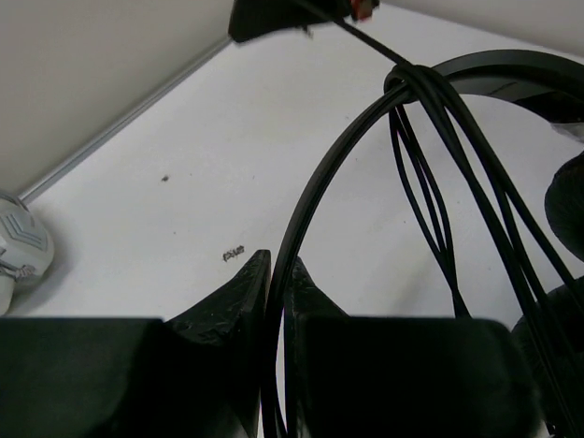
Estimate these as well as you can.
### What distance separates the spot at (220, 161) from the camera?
Approx. 530 mm

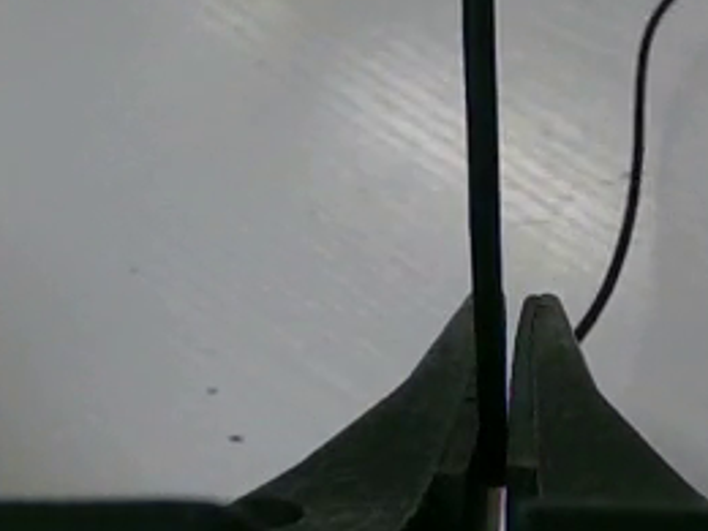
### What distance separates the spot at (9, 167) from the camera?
Approx. 318 mm

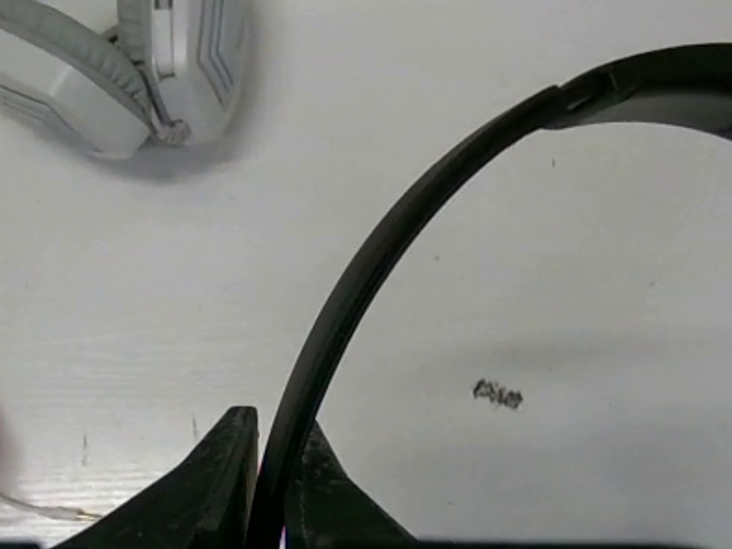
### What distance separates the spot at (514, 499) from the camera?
Approx. 404 mm

